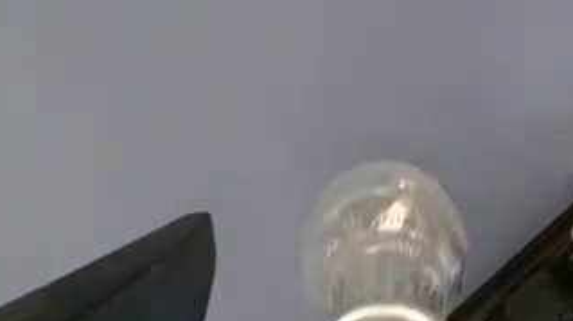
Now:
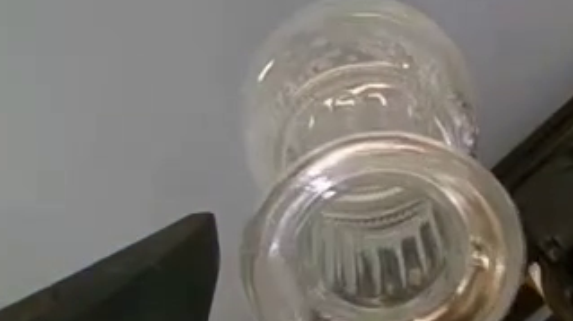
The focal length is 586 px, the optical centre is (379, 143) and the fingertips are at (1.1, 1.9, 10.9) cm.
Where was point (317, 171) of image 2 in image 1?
[349, 314]
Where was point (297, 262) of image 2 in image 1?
out of view
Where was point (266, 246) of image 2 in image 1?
out of view
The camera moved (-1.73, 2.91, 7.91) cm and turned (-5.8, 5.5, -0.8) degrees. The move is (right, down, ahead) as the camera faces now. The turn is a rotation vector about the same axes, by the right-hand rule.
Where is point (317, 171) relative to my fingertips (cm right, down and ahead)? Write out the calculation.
Match in image 1: (349, 314)
Lens distortion: small
Corrected for the turn = (349, 314) rotated by (5.8, -5.5, 0.8) degrees = (292, 252)
Shift in y = 252 - 171 = 81 px
Pixels from centre = 252 - 143 = 109 px
Depth = (focal length * move down - pixels from centre * move ahead) / shift = (586 * 2.91 - 109 * 7.91) / 81 = (1705.26 - 862.19) / 81 = 843.07 / 81 = 10.4 cm
Right of the camera = (x - centre x) * depth / focal length = (317 - 379) * 10.4 / 586 = -1.1 cm
Down from the camera = (y - centre y) * depth / focal length = (171 - 143) * 10.4 / 586 = 0.5 cm
Offset = (right, down, depth) - fingertips = (-1.1, 0.5, 10.4) - (1.1, 1.9, 10.9) = (-2.2, -1.4, -0.5) cm
Between the fingers? maybe
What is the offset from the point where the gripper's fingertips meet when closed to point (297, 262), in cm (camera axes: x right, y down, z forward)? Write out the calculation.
Match in image 1: out of view, so can't triangulate
Depth by eye ~ 10.5 cm
Right of the camera = (x - centre x) * depth / focal length = (297 - 379) * 10.5 / 586 = -1.5 cm
Down from the camera = (y - centre y) * depth / focal length = (262 - 143) * 10.5 / 586 = 2.1 cm
Offset = (right, down, depth) - fingertips = (-1.5, 2.1, 10.5) - (1.1, 1.9, 10.9) = (-2.6, 0.2, -0.4) cm
Between the fingers? maybe
